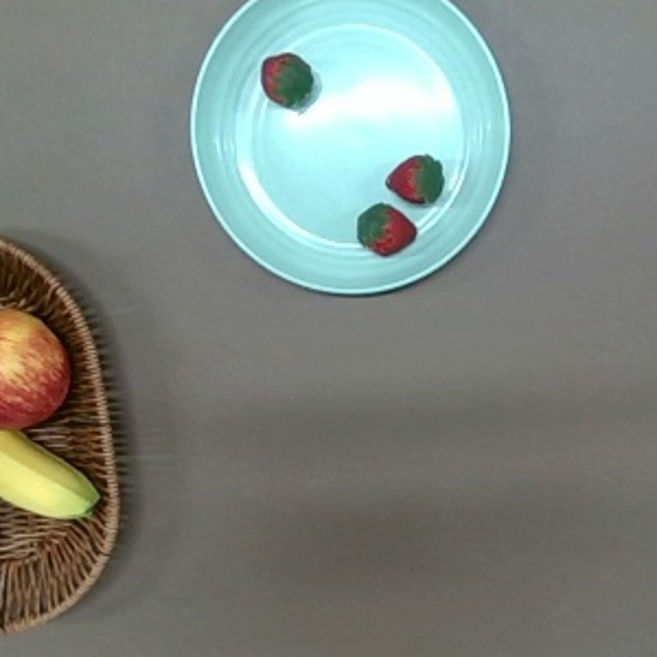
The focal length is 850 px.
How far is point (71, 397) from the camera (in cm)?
56.7
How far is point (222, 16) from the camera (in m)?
0.54
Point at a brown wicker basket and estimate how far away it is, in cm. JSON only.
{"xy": [36, 566], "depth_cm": 59.5}
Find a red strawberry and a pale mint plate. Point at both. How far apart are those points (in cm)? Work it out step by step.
Red strawberry: pixel (382, 226), depth ~ 52.9 cm
Pale mint plate: pixel (406, 68), depth ~ 53.6 cm
Difference across the image ~ 10.2 cm
Depth difference = 53.6 - 52.9 = 0.7 cm
Distance = sqrt(difference across the image**2 + depth difference**2) = sqrt(10.2**2 + 0.7**2) = 10.2 cm
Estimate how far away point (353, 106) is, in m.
0.54
